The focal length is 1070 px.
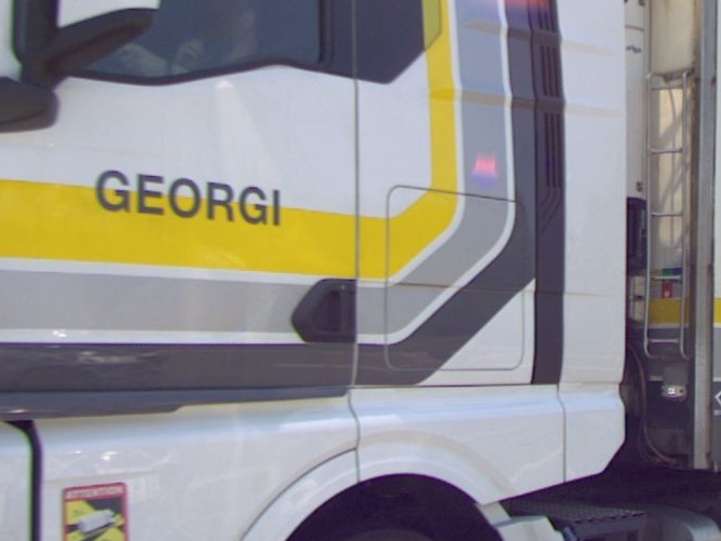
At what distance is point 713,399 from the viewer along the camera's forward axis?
4.52m

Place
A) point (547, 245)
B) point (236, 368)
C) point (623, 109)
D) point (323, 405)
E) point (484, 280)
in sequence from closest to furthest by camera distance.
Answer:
point (236, 368) → point (323, 405) → point (484, 280) → point (547, 245) → point (623, 109)

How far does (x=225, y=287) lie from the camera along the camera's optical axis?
122 inches

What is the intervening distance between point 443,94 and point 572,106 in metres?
0.60

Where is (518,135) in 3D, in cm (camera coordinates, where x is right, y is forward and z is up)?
(56, 379, 46)

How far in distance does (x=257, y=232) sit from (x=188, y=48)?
0.53 meters

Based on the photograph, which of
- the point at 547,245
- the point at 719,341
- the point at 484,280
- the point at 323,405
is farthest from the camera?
the point at 719,341

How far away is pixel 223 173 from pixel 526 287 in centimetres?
121

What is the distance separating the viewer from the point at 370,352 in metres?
3.32

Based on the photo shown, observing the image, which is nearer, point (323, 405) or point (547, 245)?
point (323, 405)

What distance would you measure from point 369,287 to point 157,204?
0.69m

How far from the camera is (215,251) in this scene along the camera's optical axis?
3085mm

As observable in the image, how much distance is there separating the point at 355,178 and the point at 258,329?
1.87 feet

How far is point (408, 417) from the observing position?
133 inches

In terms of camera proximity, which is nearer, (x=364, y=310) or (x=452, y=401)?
(x=364, y=310)

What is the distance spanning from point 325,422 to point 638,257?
58.8 inches

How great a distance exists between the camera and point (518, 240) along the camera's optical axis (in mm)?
3727

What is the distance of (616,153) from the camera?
4.06 meters

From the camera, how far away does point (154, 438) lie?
10.1 feet

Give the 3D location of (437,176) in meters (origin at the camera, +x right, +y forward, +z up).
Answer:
(0.26, 3.56, 0.30)

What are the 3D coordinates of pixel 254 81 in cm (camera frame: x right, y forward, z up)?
(-30, 311, 51)

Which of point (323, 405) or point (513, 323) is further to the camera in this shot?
point (513, 323)

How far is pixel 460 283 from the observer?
11.7ft
